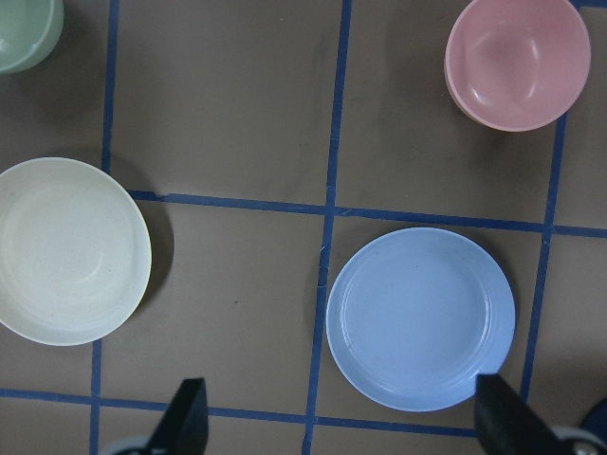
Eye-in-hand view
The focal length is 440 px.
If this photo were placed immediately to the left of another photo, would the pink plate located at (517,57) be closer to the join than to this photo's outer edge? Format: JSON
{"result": "yes"}

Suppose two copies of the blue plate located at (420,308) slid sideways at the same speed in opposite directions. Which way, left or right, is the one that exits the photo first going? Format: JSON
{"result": "right"}

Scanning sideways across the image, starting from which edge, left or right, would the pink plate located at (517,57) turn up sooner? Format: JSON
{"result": "right"}

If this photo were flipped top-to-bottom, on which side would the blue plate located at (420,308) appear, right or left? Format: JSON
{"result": "right"}

